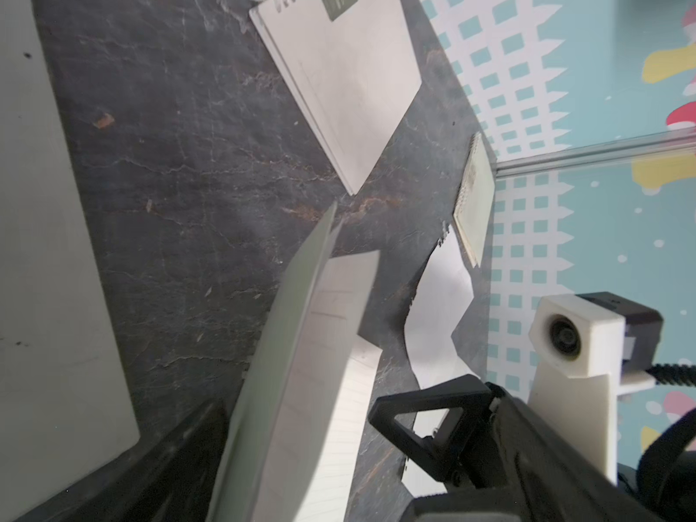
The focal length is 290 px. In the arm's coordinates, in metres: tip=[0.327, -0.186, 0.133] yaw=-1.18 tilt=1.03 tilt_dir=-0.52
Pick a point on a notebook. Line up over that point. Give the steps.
Notebook: pixel (345, 60)
Spot straight below the gripper: (191, 359)
Gap right in the picture ≈ 0.116 m
Gap up in the picture ≈ 0.230 m
Picture right, in the arm's axes = (cos(yaw), sin(yaw)) = (cos(-1.18), sin(-1.18)) = (0.381, -0.925)
Picture up, in the arm's axes = (-sin(yaw), cos(yaw)) = (0.925, 0.381)
Move = gap right · picture right + gap up · picture up = 0.116 · (0.381, -0.925) + 0.230 · (0.925, 0.381) = (0.257, -0.020) m
Target = tip + move = (0.327, -0.186) + (0.257, -0.020) = (0.584, -0.206) m
Distance to move = √(0.257² + (-0.020)²) = 0.258 m
Lined up before the move (within 0.02 m)? 0.258 ≥ 0.02, so no
